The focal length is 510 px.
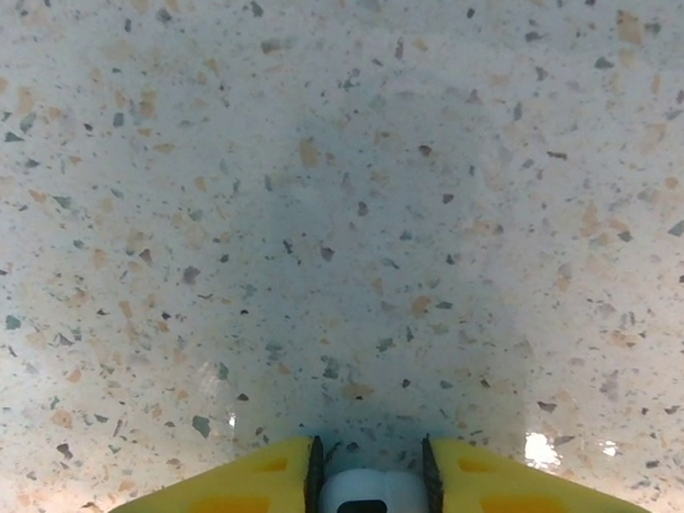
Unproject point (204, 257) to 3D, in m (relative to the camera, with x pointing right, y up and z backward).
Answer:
(-0.024, 0.000, -0.088)

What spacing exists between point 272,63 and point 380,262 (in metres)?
0.036

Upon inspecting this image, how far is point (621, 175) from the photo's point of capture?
0.261 feet

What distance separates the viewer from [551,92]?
0.078m

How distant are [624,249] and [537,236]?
15mm

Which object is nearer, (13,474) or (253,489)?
(253,489)

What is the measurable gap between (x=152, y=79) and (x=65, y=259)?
0.035 m

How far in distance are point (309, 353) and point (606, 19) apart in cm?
7.2

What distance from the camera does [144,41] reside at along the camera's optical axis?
82mm

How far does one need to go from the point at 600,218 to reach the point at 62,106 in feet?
0.296

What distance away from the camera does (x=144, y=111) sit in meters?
0.084

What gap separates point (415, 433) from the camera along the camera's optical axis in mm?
90

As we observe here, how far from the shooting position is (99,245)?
8.9cm

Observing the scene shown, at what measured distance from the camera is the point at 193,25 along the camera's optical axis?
0.081 m

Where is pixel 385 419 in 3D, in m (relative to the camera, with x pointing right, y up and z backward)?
(0.008, -0.030, -0.090)

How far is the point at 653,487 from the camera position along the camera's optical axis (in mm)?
88

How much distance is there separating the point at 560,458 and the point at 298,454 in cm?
4.8

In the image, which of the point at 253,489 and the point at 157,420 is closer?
the point at 253,489

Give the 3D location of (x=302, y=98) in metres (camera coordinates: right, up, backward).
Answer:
(-0.006, 0.025, -0.082)

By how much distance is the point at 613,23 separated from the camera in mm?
76
